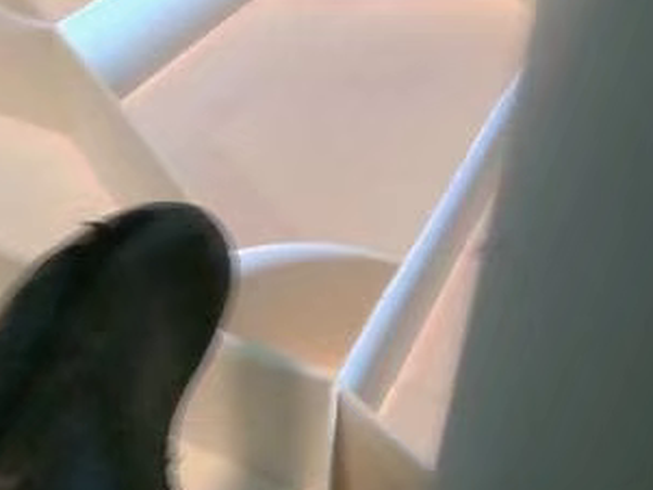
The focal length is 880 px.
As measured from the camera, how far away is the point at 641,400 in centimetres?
6.3

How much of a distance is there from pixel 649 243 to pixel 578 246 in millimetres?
11

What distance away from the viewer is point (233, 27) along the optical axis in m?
0.232

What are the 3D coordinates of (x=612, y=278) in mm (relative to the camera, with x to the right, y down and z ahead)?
(23, 3, 70)

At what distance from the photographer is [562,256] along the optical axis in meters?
0.078

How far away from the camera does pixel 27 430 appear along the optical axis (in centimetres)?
6.5

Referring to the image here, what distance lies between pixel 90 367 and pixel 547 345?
1.48 inches

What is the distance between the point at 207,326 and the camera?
94 millimetres

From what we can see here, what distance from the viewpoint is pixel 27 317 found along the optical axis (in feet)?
0.247

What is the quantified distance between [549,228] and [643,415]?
2.4 cm

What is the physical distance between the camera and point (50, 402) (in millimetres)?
68

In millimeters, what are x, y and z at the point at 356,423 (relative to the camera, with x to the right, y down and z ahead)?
(4, 22, 113)

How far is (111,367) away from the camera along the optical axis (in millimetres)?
74

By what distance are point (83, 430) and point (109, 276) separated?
0.055 feet

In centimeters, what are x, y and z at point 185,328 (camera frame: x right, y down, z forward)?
(-1.4, 0.8, 8.9)

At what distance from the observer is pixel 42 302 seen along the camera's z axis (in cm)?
7.7
